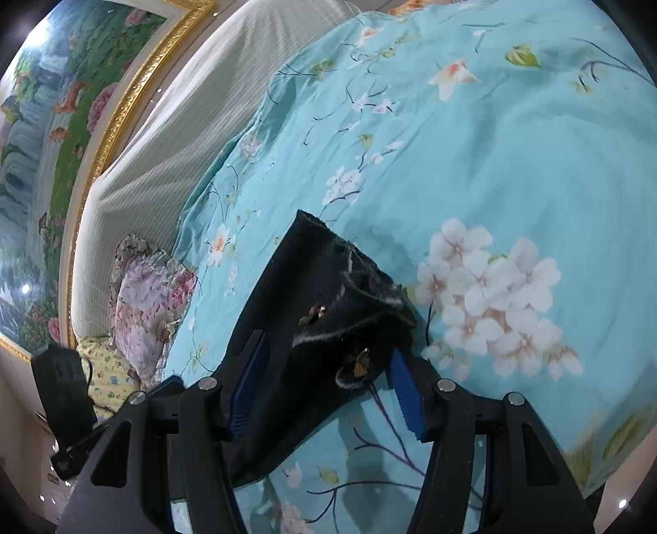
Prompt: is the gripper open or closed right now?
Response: partly open

Prompt: What is the distance between the camera and the pink floral pillow at (144, 296)? Reply in plain English.
Response: Roughly 53.1 cm from the viewpoint.

Prompt: How far back from the lens is pixel (144, 139)? Reply in plain English.
Response: About 45.8 cm.

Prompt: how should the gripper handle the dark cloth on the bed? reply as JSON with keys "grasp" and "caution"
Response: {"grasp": "pinch a fold of the fabric between the jaws and lift slowly", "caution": "avoid catching the sheet underneath"}

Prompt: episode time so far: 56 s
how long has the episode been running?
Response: 56 s

Prompt: For this image, determine the depth of the ribbed pale headboard at (173, 132). Reply in plain English.
Response: The depth is 47.2 cm.

Prompt: The bedsheet at (513, 144) is how far from the camera? Reply in plain English.
Response: Its depth is about 9.4 cm.

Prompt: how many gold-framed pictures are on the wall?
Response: one

